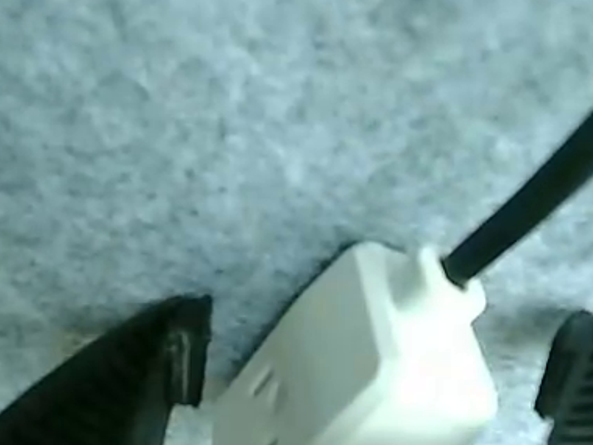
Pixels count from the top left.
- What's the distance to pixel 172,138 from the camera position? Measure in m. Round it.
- The depth is 0.09 meters.
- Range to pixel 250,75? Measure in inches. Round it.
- Pixel 250,75 sits about 3 inches away.
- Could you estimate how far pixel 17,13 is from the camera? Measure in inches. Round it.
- 3 inches from the camera.
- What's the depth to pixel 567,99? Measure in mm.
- 90 millimeters from the camera.
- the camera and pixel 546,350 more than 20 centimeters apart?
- no
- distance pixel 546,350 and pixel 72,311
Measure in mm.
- They're about 80 millimeters apart.
